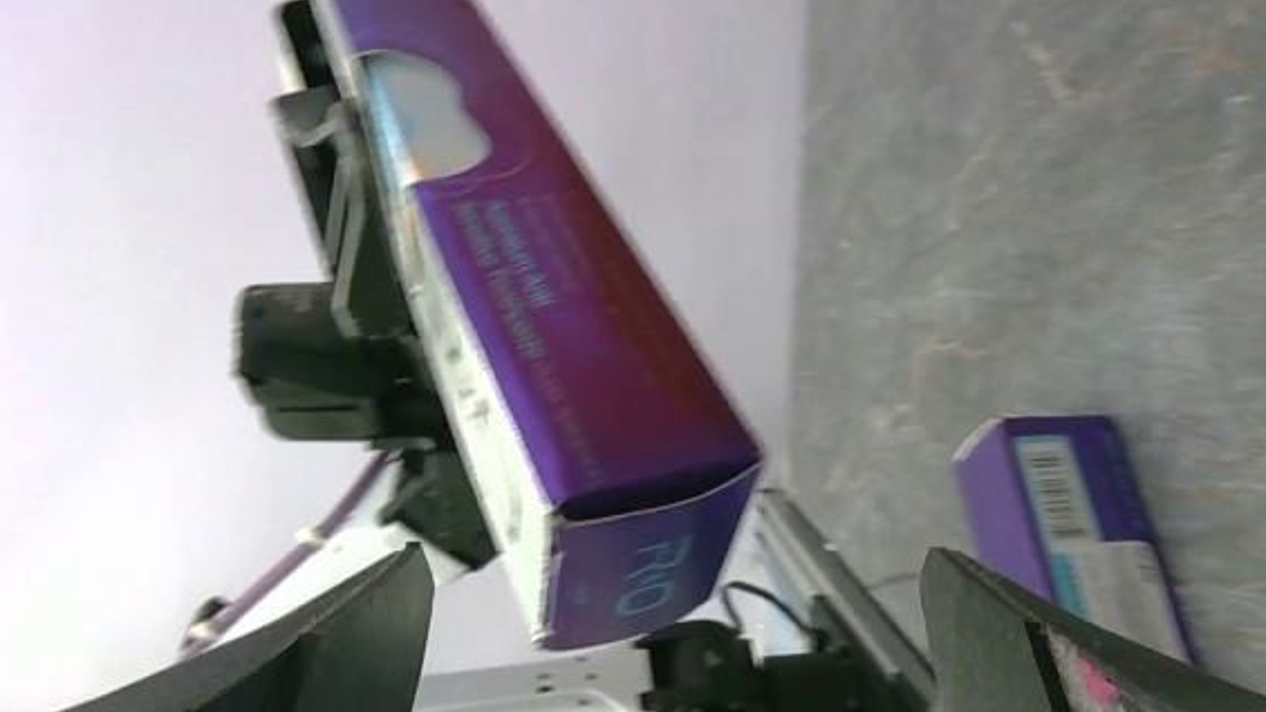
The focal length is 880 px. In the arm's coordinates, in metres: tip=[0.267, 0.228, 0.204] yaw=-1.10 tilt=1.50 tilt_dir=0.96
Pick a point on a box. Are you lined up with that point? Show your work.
Box: pixel (610, 455)
Spot straight below the gripper: (677, 567)
Error right in the picture ≈ 0.014 m (measured parallel to the ground, though from here the point appears left of the landing spot)
Error up in the picture ≈ 0.016 m
Picture right, in the arm's axes = (cos(yaw), sin(yaw)) = (cos(-1.10), sin(-1.10)) = (0.454, -0.891)
Picture up, in the arm's axes = (-sin(yaw), cos(yaw)) = (0.891, 0.454)
Move = error right × picture right + error up × picture up = 0.014 × (0.454, -0.891) + 0.016 × (0.891, 0.454) = (0.021, -0.005) m
Target = tip + move = (0.267, 0.228) + (0.021, -0.005) = (0.288, 0.223) m
Distance to move = √(0.021² + (-0.005)²) = 0.022 m
Lined up (within 0.02 m)? 0.022 ≥ 0.02, so no
